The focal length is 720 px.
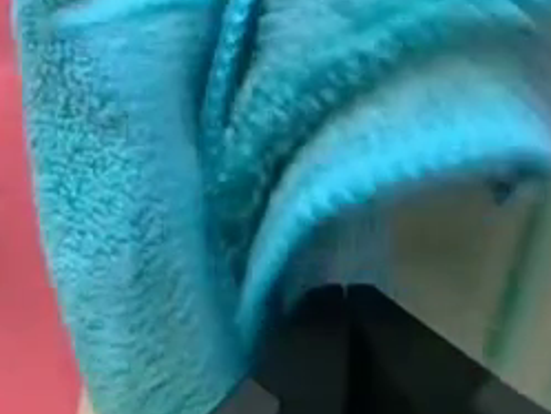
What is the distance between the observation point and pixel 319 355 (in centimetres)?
7.9

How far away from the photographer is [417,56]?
11.1 centimetres

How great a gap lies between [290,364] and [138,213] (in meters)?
0.05

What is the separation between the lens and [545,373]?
6.20 inches

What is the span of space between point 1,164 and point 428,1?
0.593 feet

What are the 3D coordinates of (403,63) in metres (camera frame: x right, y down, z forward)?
(0.020, -0.022, 0.111)

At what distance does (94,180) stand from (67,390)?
14.9 cm

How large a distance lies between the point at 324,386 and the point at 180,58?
0.07 metres

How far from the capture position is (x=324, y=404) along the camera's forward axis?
0.07m

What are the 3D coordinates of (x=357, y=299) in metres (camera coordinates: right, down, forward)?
(0.011, 0.013, 0.099)

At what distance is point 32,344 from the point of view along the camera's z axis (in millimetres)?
250

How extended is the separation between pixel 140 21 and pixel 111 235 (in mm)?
36

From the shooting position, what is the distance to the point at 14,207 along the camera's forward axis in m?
0.24

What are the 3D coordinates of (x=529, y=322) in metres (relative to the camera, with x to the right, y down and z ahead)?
(0.055, 0.025, 0.155)

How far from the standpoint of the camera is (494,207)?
0.15 m

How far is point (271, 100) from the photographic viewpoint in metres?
0.11

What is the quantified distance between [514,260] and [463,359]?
80 mm

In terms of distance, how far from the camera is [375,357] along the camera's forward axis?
0.265 ft
